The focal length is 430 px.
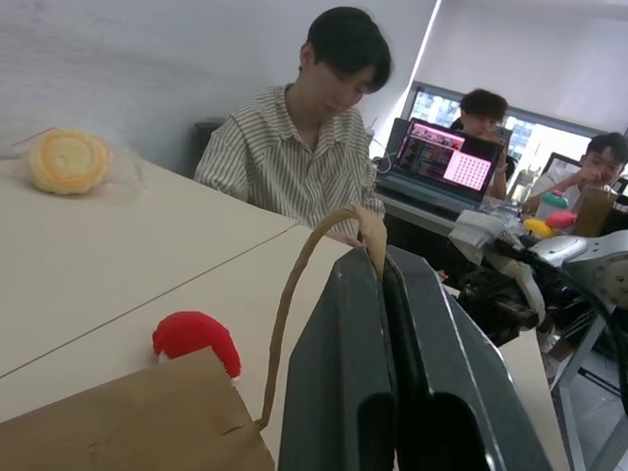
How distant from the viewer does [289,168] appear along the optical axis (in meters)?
1.022

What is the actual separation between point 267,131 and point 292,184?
0.447 ft

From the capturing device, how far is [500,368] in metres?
0.062

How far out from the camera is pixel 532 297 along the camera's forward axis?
1.159 ft

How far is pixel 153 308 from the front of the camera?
1.421ft

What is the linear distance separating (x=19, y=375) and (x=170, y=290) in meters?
0.173

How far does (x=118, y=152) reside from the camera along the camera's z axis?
0.710m

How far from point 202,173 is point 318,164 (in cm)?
27.5

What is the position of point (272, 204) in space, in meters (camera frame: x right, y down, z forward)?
(-0.100, -0.074, 1.042)

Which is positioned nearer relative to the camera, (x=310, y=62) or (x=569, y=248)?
(x=569, y=248)

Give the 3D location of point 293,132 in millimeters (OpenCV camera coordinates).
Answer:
(-48, -236, 988)

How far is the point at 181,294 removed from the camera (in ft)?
1.537

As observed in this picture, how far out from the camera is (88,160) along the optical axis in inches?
25.26

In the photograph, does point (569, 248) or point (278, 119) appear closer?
point (569, 248)

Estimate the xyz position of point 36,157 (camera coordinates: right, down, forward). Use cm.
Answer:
(-39.3, -11.0, 61.4)

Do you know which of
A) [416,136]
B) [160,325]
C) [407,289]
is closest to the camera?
[407,289]

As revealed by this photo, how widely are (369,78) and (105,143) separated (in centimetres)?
51.8

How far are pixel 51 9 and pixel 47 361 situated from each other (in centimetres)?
64.0

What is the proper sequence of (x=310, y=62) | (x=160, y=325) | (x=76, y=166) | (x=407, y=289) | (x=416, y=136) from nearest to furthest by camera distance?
(x=407, y=289) < (x=160, y=325) < (x=76, y=166) < (x=310, y=62) < (x=416, y=136)

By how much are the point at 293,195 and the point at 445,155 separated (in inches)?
25.76

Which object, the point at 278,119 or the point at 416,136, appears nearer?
the point at 278,119

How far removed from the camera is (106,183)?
67.5cm

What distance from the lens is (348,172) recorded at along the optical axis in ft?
3.625
